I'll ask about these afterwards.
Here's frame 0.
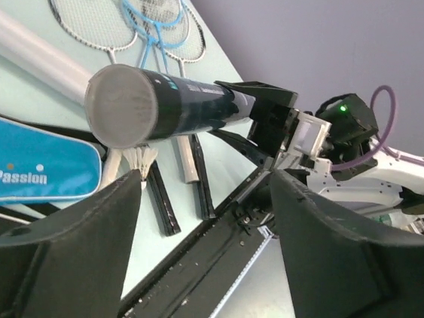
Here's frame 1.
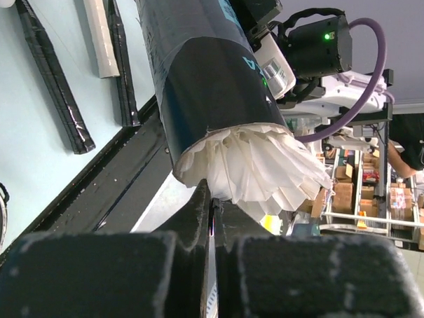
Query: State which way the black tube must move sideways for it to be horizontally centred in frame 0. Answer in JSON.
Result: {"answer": "right"}
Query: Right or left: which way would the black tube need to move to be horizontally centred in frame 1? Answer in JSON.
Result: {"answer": "right"}
